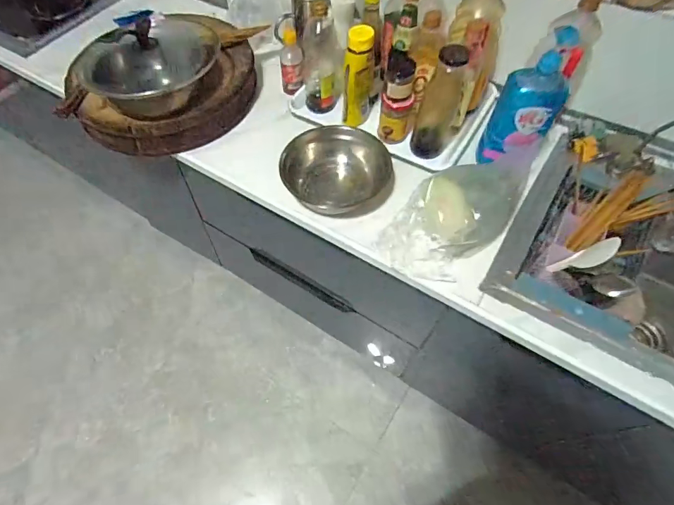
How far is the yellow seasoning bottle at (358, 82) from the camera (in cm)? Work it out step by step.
Opposite edges: (359, 23), (356, 127)
Actual size ≈ 23.9 cm
Size in the image = √((359 - 356)² + (127 - 23)²) = 104 px
Focal length ≈ 390 px
Depth = focal length · actual size / size in the image = 390 · 23.9 / 104 = 89.6 cm
